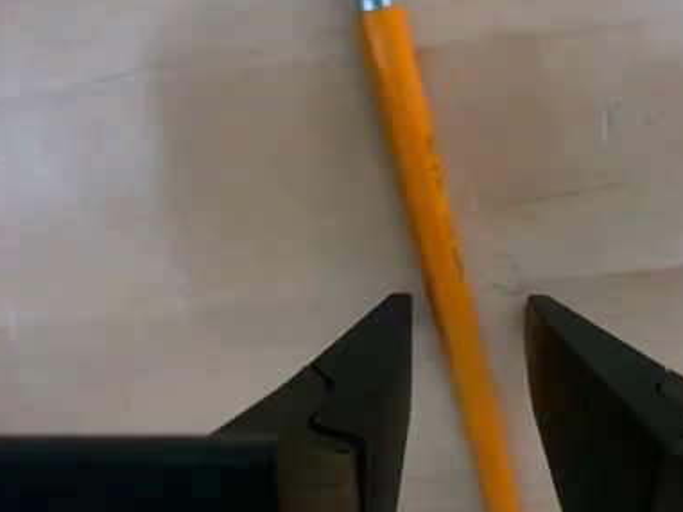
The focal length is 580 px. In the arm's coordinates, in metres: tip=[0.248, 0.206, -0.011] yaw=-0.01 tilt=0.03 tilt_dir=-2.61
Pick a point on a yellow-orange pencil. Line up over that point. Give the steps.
Yellow-orange pencil: at (413, 129)
Where the gripper would land: (479, 323)
Gap right in the image ≈ -0.011 m
Gap up in the image ≈ 0.037 m
Image right, in the arm's axes = (cos(yaw), sin(yaw)) = (cos(-0.01), sin(-0.01)) = (1.000, -0.010)
Image up, in the arm's axes = (-sin(yaw), cos(yaw)) = (0.010, 1.000)
Move = gap right × image right + gap up × image up = -0.011 × (1.000, -0.010) + 0.037 × (0.010, 1.000) = (-0.011, 0.037) m
Goal = tip + move = (0.248, 0.206) + (-0.011, 0.037) = (0.237, 0.243) m
Distance to move = √((-0.011)² + 0.037²) = 0.039 m
Lined up already (within 0.02 m)? 0.039 ≥ 0.02, so no
